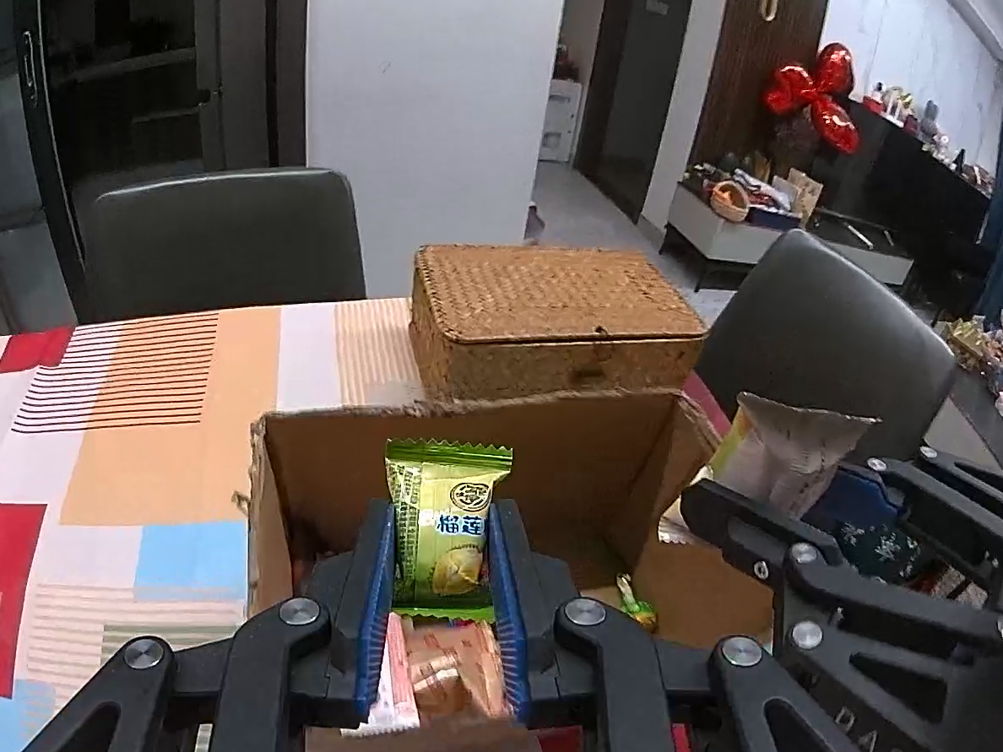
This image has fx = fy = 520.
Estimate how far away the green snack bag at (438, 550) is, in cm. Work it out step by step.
Actual size ≈ 4.3 cm
Edges: (433, 614), (449, 443)
Apparent size = √((449 − 433)² + (614 − 443)²) = 172 px
Depth = focal length × actual size ÷ apparent size = 520 × 4.3 ÷ 172 = 13.0 cm
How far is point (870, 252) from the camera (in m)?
2.135
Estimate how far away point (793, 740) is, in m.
0.047
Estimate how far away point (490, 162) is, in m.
1.278
